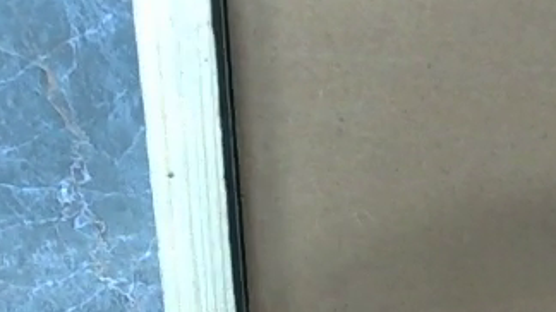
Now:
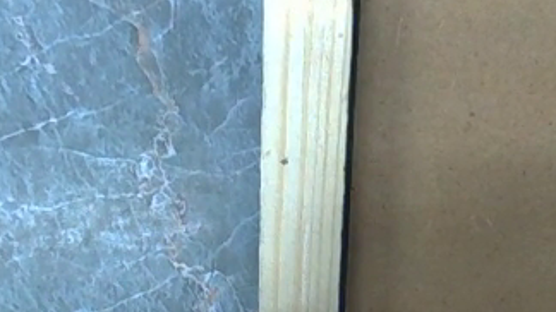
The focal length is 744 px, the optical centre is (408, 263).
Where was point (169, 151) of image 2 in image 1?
[85, 177]
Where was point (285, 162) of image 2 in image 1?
[171, 175]
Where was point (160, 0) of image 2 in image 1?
[62, 44]
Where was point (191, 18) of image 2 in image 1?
[91, 57]
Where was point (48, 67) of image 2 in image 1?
out of view
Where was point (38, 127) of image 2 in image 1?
out of view
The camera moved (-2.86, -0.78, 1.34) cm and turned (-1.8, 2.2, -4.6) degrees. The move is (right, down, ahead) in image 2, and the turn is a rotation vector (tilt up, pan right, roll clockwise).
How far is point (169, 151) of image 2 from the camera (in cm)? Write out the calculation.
Match in image 1: (85, 177)
Lens distortion: small
Without the rotation = (85, 177) rotated by (1.8, -2.2, 4.6) degrees = (58, 124)
Disparity in x = 58 − 169 = -111 px
Pixels from centre = 58 − 408 = -350 px
Depth = (focal length × move right − pixels from centre × move ahead) ÷ disparity = (744 × (-2.86) − (-350) × 1.34) ÷ (-111) = (-2127.84 − (-469)) ÷ (-111) = -1658.84 ÷ (-111) = 14.9 cm
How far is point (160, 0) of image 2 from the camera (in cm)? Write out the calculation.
Match in image 1: (62, 44)
Lens distortion: small
Without the rotation = (62, 44) rotated by (1.8, -2.2, 4.6) degrees = (43, -15)
Disparity in x = 43 − 160 = -117 px
Pixels from centre = 43 − 408 = -365 px
Depth = (focal length × move right − pixels from centre × move ahead) ÷ disparity = (744 × (-2.86) − (-365) × 1.34) ÷ (-117) = (-2127.84 − (-489.1)) ÷ (-117) = -1638.74 ÷ (-117) = 14.0 cm
